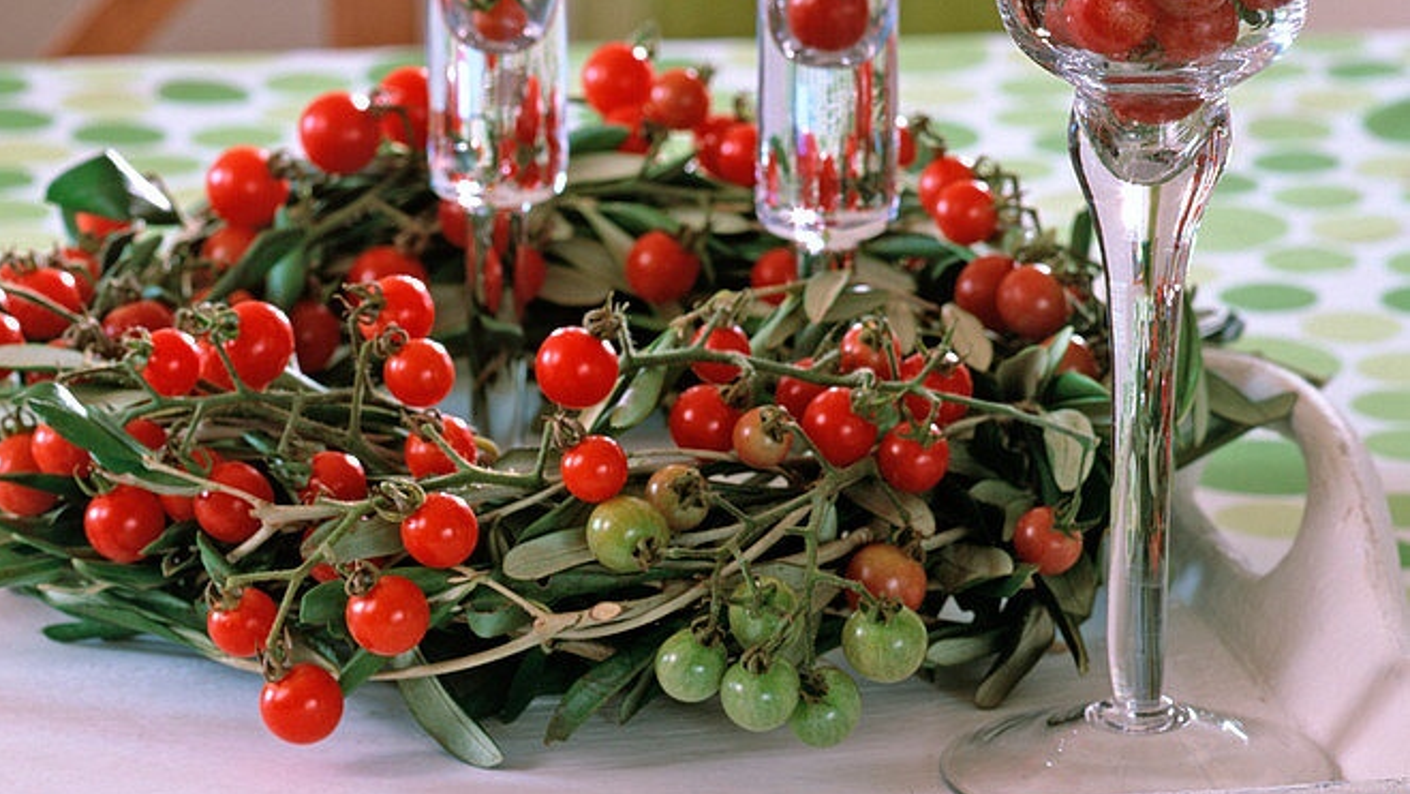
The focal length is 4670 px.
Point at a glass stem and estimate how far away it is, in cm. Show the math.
Position in the image: (1145, 367)
Edge pixels: (1135, 728), (1150, 127)
Size in pixels = √((1150 - 1135)² + (728 - 127)²) = 601 px
Real size ≈ 15.5 cm
Depth = focal length × real size / size in pixels = 4670 × 15.5 / 601 = 120.4 cm
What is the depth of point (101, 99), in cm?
192.0
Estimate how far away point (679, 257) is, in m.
1.410
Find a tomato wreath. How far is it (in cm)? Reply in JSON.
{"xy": [632, 469], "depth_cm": 124.2}
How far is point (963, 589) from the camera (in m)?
1.270
